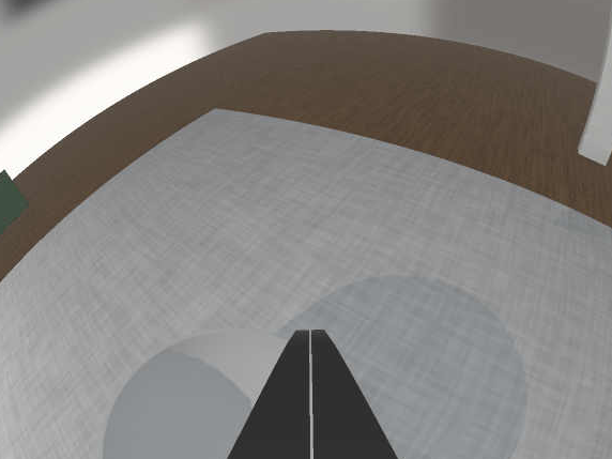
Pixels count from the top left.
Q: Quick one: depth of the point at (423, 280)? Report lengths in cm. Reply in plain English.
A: The camera is 24.9 cm from the point at (423, 280).
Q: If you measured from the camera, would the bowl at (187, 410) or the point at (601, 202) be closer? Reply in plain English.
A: That's the bowl at (187, 410).
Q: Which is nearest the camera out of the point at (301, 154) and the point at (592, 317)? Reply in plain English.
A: The point at (592, 317), I think.
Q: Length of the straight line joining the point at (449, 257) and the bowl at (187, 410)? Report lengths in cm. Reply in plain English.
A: Close to 25.7 cm.
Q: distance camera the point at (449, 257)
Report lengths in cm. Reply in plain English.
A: About 26.1 cm from the camera.
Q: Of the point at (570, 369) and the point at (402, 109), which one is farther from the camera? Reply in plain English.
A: The point at (402, 109) is farther.
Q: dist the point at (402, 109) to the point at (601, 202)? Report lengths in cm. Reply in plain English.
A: They're about 135.5 cm apart.
